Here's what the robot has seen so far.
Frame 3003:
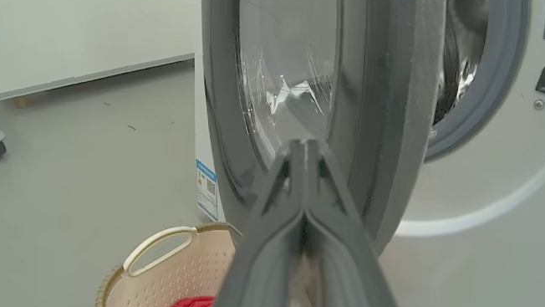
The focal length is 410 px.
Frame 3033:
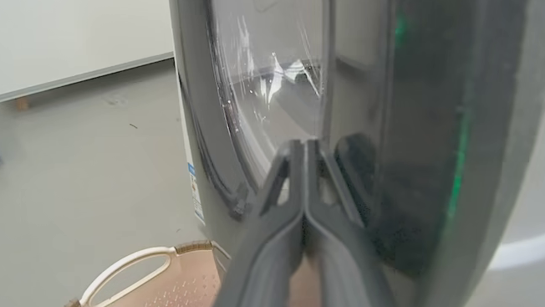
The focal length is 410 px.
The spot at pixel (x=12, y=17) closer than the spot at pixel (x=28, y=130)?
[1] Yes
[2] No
1
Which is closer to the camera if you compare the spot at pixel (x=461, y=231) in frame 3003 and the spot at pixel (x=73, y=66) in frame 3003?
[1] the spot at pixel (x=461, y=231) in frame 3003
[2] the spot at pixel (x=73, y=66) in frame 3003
1
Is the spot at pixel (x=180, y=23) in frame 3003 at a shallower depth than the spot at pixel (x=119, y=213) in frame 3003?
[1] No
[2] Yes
1
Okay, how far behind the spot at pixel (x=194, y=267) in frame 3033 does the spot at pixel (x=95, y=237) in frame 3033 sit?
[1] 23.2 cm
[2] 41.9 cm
1
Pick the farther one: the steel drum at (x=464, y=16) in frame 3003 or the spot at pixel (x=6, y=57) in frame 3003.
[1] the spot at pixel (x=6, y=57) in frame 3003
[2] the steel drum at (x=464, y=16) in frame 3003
1
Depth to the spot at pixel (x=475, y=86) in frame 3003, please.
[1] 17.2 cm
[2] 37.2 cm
2
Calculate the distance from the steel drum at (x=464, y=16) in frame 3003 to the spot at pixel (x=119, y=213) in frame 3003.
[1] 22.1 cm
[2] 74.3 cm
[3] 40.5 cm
2
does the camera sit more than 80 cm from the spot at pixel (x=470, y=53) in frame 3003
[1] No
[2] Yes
1
